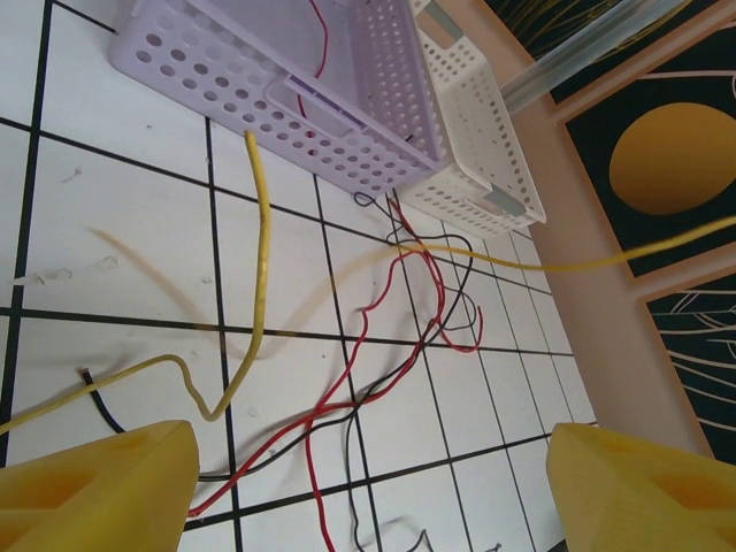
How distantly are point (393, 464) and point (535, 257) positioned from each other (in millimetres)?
516

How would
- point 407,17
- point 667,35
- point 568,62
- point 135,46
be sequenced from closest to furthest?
point 135,46, point 407,17, point 667,35, point 568,62

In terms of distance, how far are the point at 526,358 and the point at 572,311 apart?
0.25 metres

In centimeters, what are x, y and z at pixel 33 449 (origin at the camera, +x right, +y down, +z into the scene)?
(-13.5, 6.9, 18.3)

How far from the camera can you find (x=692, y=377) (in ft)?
2.11

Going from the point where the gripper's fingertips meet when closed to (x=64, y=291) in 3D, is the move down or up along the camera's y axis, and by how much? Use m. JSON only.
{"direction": "up", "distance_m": 0.028}

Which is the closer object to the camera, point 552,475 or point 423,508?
point 552,475

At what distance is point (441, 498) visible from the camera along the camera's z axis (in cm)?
34.9

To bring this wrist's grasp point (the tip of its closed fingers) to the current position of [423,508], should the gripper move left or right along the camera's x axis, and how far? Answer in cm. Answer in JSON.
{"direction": "right", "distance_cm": 4.1}

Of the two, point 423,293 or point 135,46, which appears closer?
point 135,46

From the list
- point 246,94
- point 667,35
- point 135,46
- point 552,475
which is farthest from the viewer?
point 667,35

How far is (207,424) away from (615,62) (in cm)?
86.6

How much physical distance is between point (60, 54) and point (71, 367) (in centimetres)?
18.4

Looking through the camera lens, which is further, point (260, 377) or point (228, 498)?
point (260, 377)

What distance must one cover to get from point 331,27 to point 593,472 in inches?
21.88

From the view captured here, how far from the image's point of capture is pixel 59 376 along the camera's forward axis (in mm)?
199

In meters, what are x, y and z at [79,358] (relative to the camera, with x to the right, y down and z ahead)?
(-0.132, 0.037, 0.208)

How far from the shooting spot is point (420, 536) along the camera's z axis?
0.32 meters

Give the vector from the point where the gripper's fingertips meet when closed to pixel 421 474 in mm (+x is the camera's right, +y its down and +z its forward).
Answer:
(41, 114, 249)

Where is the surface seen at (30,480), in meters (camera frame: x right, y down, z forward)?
(-0.052, 0.031, 0.069)

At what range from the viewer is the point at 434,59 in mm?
650

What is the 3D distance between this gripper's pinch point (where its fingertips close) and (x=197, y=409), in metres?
0.17

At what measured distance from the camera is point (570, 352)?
0.69 m

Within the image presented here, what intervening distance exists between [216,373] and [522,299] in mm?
481

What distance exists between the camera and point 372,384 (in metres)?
0.34

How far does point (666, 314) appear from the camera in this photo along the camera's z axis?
0.68 m

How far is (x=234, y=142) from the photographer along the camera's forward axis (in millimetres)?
337
